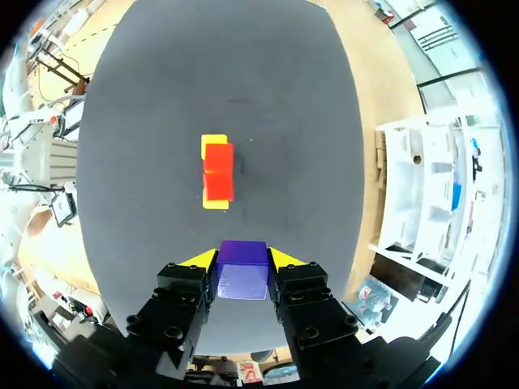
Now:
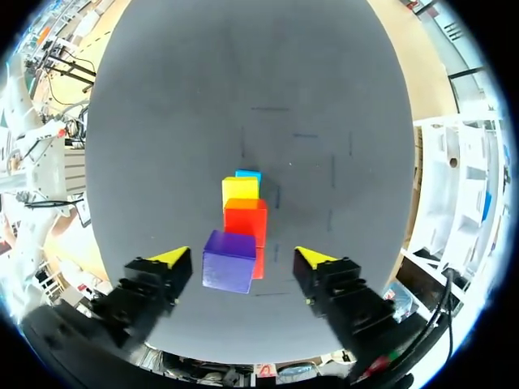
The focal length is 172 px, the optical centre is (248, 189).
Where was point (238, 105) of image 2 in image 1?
[215, 98]
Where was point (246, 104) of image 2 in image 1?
[221, 97]
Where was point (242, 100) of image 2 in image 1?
[218, 94]
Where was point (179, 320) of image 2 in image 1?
hidden
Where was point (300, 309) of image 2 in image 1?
hidden
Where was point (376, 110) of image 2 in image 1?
[324, 104]
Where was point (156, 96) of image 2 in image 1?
[151, 88]
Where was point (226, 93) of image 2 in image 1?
[207, 89]
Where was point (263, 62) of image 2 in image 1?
[235, 68]
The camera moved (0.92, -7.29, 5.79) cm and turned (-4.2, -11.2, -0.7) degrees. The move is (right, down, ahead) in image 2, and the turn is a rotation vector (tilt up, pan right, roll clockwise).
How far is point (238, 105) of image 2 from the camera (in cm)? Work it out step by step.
Match in image 1: (215, 98)
Lens distortion: too large to triangulate
Estimated depth ~ 21.5 cm
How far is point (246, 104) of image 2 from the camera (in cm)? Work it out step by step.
Match in image 1: (221, 97)
Lens distortion: too large to triangulate
Estimated depth ~ 21.4 cm
